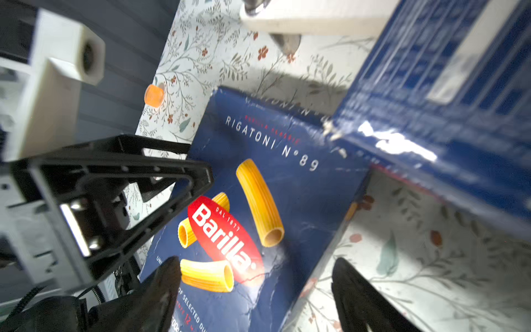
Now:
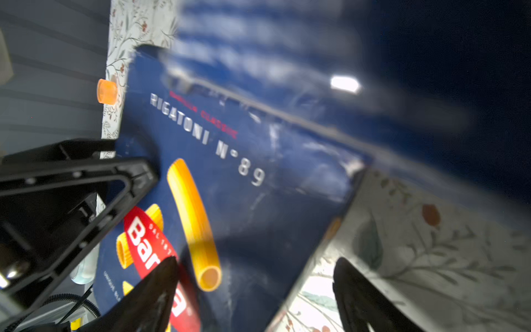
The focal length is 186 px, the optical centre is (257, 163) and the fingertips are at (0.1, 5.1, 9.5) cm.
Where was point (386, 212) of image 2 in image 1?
[404, 233]
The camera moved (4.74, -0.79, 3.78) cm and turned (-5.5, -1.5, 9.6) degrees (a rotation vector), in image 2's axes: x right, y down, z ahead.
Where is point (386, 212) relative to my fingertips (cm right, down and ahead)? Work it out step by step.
In image 1: (404, 233)
Lens distortion: small
Corrected for the turn = (404, 233) rotated by (5.5, 1.5, -9.6) degrees = (416, 189)
Shift in x = 416 − 386 = 30 px
Pixels from centre = 416 − 257 = 159 px
Depth = (focal length × move right − pixels from centre × move ahead) ÷ shift = (186 × 4.74 − 159 × 3.78) ÷ 30 = (881.64 − 601.02) ÷ 30 = 280.62 ÷ 30 = 9.4 cm
Right of the camera ≈ 6.5 cm
Down from the camera ≈ 2.3 cm
Offset = (right, down, depth) − fingertips = (6.5, 2.3, 9.4) − (0.1, 5.1, 9.5) = (6.4, -2.8, -0.1) cm
If I closed now, would that point be between the fingertips? no
